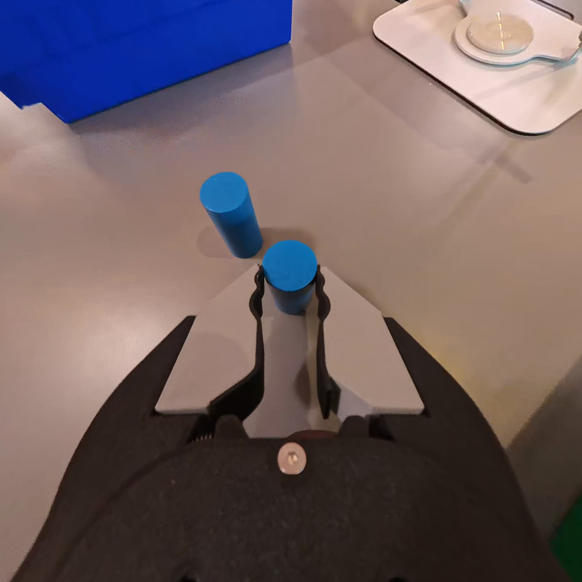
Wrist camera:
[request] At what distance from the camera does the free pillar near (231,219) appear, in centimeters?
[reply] Depth: 14.9cm.
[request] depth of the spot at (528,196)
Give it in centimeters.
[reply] 20.3cm from the camera.
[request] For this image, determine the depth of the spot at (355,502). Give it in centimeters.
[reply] It's 4.4cm away.
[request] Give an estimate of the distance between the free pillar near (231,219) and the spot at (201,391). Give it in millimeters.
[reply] Approximately 110mm.
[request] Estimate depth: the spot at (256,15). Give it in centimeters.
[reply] Roughly 24.6cm.
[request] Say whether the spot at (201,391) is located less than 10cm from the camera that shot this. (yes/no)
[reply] yes
